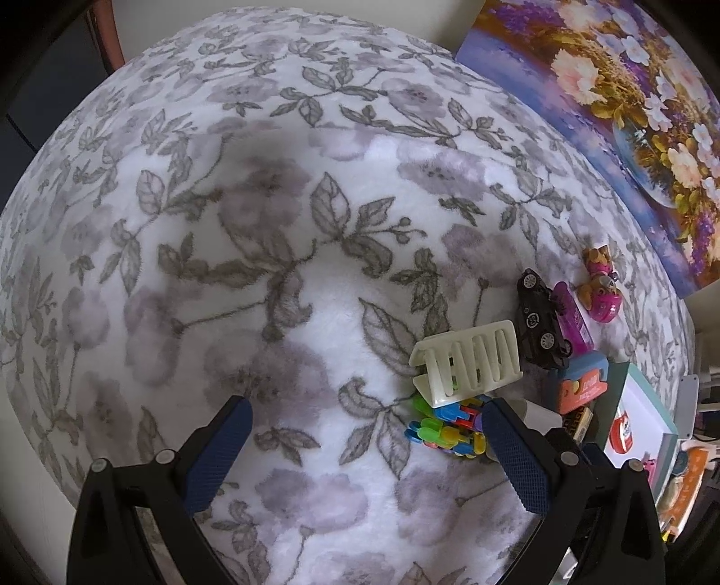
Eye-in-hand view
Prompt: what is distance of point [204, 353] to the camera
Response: 137 mm

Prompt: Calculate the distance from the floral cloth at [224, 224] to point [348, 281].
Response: 87 mm

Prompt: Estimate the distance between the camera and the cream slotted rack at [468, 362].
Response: 116 mm

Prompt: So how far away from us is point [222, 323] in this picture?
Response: 141 mm

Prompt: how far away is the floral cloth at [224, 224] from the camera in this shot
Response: 151 mm

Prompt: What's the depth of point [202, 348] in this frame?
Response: 137 mm

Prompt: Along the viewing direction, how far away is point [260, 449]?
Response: 133 mm

